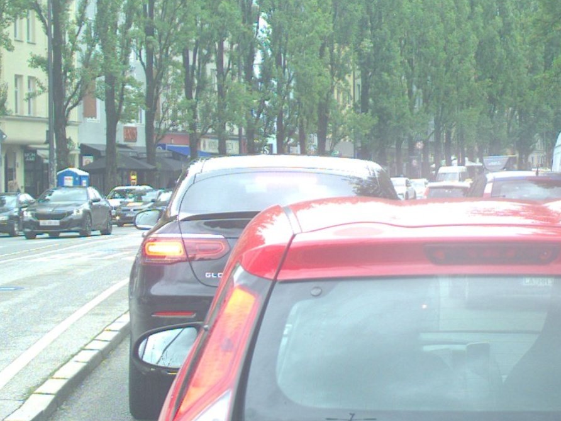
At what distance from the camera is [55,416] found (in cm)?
1285

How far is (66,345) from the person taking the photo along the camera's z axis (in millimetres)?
17644

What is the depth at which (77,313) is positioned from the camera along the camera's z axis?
21.9m

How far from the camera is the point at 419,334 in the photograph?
565cm

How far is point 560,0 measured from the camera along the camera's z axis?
78.6 metres

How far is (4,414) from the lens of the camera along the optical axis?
12768 millimetres

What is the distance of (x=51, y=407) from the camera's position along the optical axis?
1324 cm

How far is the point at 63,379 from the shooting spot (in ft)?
48.6

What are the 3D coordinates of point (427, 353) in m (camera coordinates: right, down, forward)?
(0.37, 0.36, 5.40)

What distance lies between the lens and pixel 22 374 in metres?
15.1
